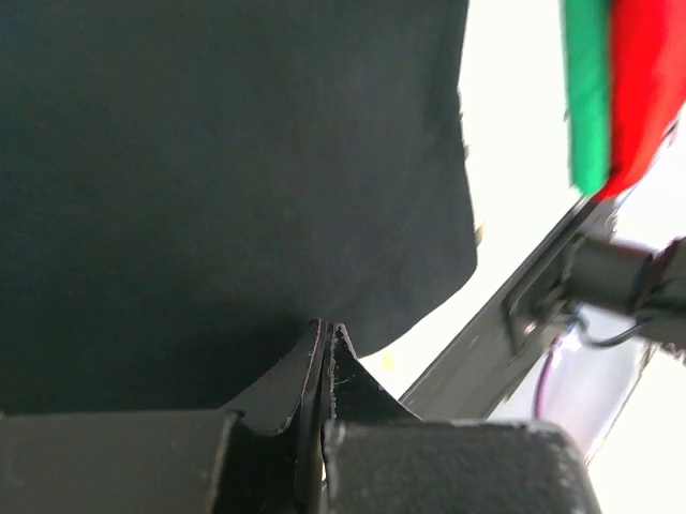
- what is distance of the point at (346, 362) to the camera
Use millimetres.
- Approximately 102 mm
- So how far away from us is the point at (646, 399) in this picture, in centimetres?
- Approximately 81.0 cm
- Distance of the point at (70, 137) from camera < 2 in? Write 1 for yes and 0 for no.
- 0
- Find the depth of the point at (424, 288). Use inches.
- Approximately 9.3 in
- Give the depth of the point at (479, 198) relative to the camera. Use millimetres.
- Approximately 268 mm
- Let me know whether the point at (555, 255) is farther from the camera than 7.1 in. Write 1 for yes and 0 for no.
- 1
